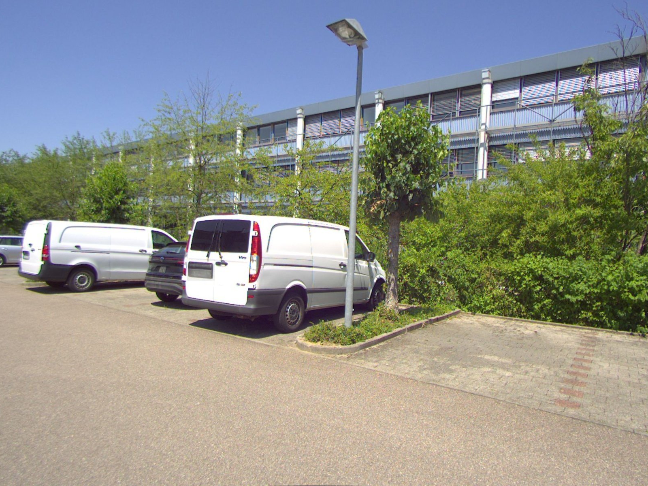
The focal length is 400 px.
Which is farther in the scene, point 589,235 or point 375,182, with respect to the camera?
point 589,235

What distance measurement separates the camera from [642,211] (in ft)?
27.2

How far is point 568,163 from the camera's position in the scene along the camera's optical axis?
8.78 meters

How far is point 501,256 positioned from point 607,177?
3.00 m

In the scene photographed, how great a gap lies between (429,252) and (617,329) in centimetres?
420

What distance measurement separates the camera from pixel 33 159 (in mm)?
28706

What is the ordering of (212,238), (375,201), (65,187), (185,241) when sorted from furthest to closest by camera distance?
1. (65,187)
2. (375,201)
3. (185,241)
4. (212,238)

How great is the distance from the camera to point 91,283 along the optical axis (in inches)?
469

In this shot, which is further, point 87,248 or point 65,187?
point 65,187

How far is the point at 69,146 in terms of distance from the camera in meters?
29.4

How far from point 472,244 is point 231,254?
7.50 meters

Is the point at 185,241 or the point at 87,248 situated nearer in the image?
the point at 185,241

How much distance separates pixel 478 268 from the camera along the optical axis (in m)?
9.34

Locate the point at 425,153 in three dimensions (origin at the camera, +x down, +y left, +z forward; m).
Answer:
(-1.52, -1.79, 7.06)

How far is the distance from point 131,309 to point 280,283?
3604mm

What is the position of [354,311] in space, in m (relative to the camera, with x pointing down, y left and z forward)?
(1.39, -0.64, 8.41)

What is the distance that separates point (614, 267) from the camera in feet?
25.7

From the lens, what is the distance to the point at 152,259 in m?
8.72

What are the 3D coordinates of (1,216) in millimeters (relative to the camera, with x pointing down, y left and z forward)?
(-1289, 16161, 19770)

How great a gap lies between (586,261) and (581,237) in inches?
39.8

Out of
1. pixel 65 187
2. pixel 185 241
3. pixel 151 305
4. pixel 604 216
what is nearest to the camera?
pixel 185 241

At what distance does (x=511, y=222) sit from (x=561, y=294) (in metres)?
2.09

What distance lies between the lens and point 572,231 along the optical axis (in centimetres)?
870
